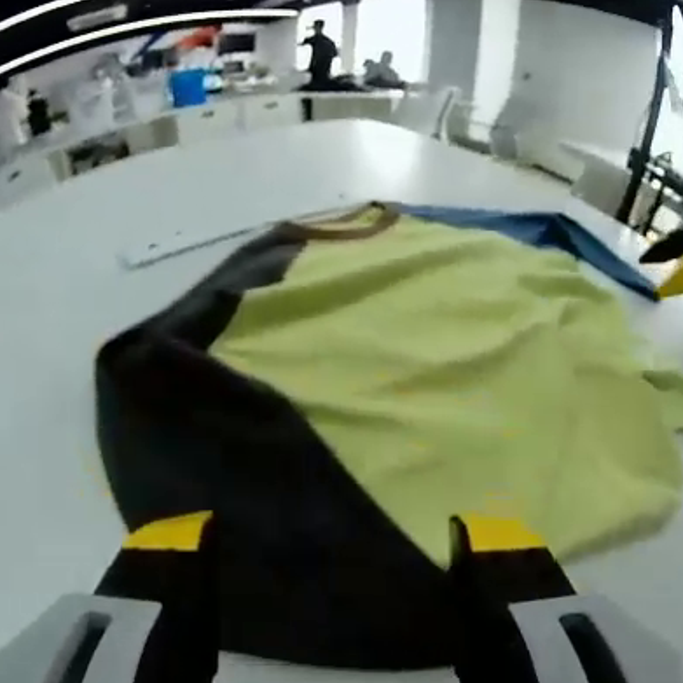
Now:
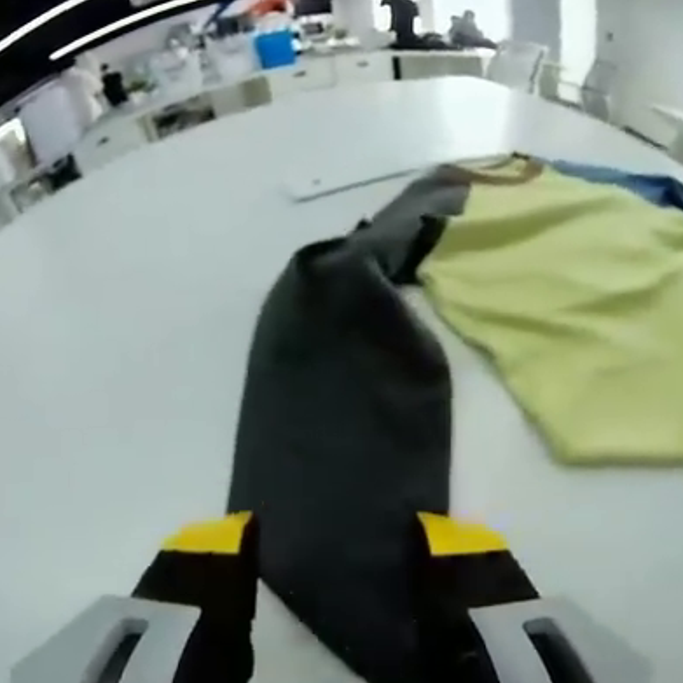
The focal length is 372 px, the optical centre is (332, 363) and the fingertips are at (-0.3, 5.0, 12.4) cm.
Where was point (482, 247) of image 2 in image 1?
[292, 318]
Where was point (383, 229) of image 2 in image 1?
[187, 308]
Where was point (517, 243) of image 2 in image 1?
[338, 310]
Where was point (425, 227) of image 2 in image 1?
[218, 305]
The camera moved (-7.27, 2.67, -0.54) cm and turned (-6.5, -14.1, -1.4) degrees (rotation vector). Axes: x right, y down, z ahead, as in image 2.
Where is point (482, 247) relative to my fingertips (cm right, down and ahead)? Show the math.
Same point in image 1: (292, 318)
Lens distortion: too large to triangulate
Depth by eye: about 23.7 cm
Right of the camera: about 10.6 cm
Down from the camera: about -8.2 cm
Offset = (right, down, depth) - fingertips = (10.6, -8.2, 23.7) - (-0.3, 5.0, 12.4) = (10.9, -13.2, 11.3) cm
If I closed now, would that point be between the fingertips? no
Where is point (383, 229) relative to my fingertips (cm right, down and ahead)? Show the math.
Same point in image 1: (187, 308)
Lens distortion: too large to triangulate
Depth by eye: about 25.3 cm
Right of the camera: about 3.7 cm
Down from the camera: about -9.6 cm
Offset = (right, down, depth) - fingertips = (3.7, -9.6, 25.3) - (-0.3, 5.0, 12.4) = (4.0, -14.6, 12.9) cm
If I closed now, would that point be between the fingertips? no
